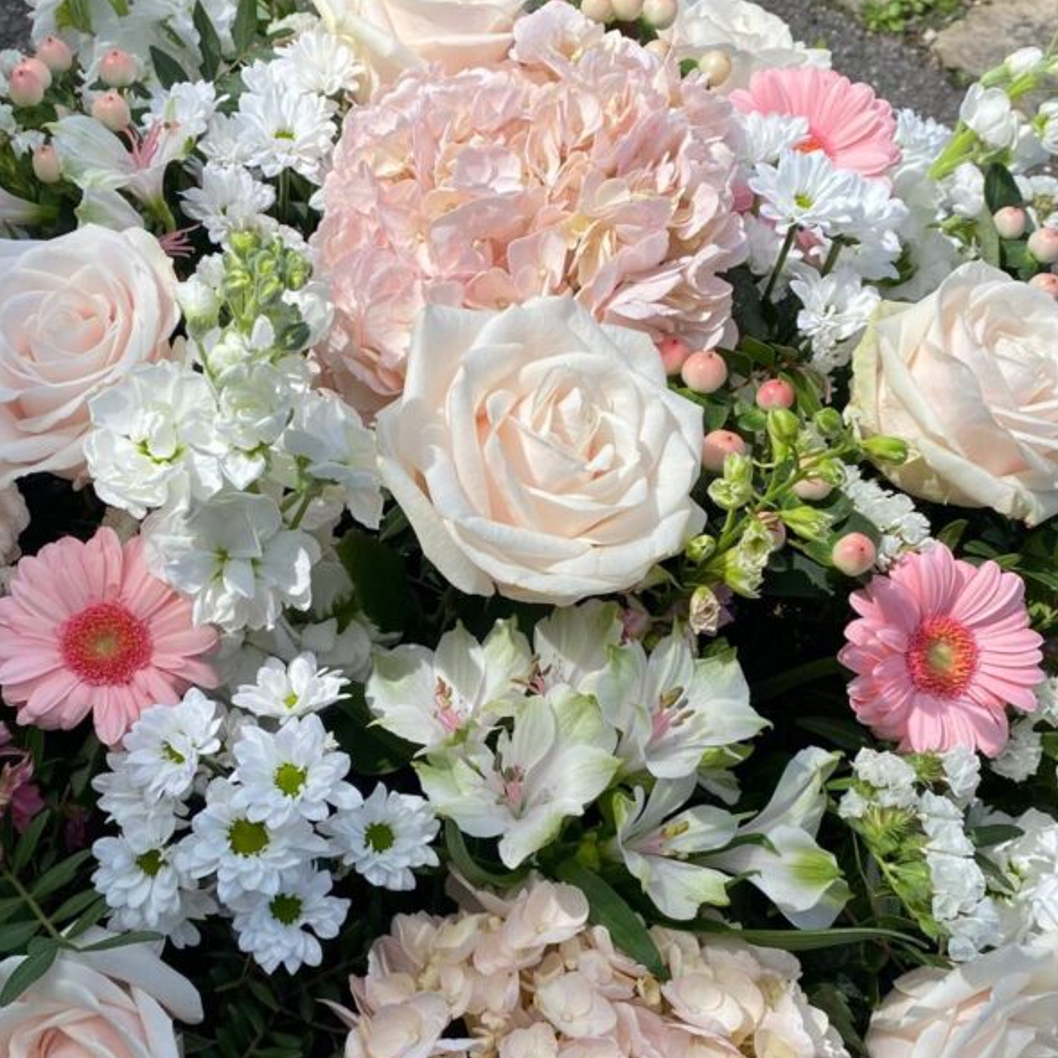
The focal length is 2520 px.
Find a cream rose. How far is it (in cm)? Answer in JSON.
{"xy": [541, 453], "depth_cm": 72.0}
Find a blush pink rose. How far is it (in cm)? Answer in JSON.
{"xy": [38, 345], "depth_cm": 75.9}
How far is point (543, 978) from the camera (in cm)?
75.4
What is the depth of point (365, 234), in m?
0.78
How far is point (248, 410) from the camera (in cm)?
69.1
